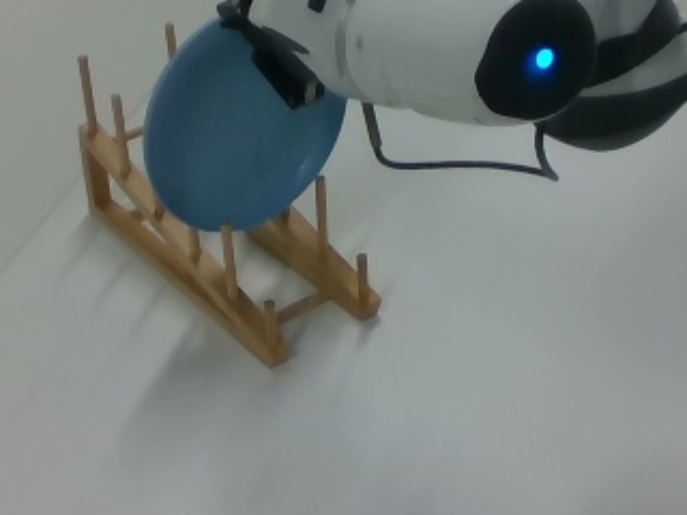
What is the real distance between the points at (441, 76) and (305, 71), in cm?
16.6
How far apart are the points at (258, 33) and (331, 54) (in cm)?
15.4
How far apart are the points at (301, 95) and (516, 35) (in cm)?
27.5
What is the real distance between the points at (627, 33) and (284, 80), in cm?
26.9
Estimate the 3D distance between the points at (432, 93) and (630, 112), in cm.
13.8
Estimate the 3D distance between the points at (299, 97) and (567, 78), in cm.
27.3
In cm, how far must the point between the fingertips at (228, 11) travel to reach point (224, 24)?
1.7
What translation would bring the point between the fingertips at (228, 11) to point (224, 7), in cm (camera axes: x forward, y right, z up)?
-1.9, -0.3, 0.0
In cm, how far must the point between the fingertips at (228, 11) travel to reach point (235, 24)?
3.1
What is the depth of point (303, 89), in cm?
93.6
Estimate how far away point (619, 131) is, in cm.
78.9
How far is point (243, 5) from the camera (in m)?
0.947
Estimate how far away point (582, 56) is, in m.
0.703
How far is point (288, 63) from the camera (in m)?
0.874
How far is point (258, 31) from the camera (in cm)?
94.3
